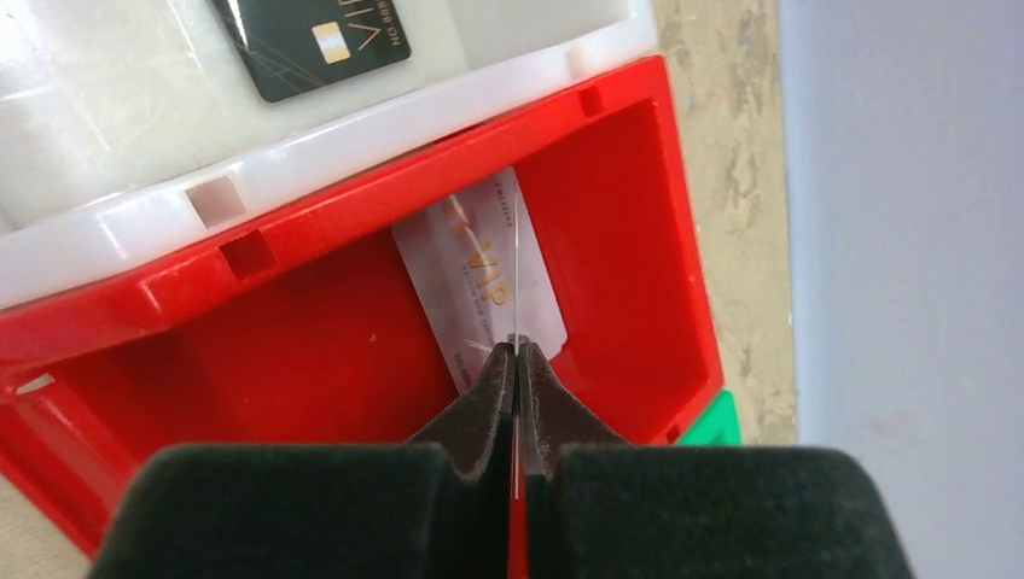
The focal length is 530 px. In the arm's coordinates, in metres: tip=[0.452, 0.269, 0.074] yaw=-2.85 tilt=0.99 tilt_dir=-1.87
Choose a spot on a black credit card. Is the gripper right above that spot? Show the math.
Black credit card: at (310, 42)
Going straight down, the gripper lands at: (416, 323)
Error right in the image ≈ -0.035 m
Error up in the image ≈ 0.091 m
Image right, in the arm's axes = (cos(yaw), sin(yaw)) = (cos(-2.85), sin(-2.85)) = (-0.958, -0.287)
Image up, in the arm's axes = (-sin(yaw), cos(yaw)) = (0.287, -0.958)
Move = error right × image right + error up × image up = -0.035 × (-0.958, -0.287) + 0.091 × (0.287, -0.958) = (0.060, -0.077) m
Target = tip + move = (0.452, 0.269) + (0.060, -0.077) = (0.512, 0.192) m
Distance to move = √(0.060² + (-0.077)²) = 0.098 m
Lined up (within 0.02 m)? 0.098 ≥ 0.02, so no
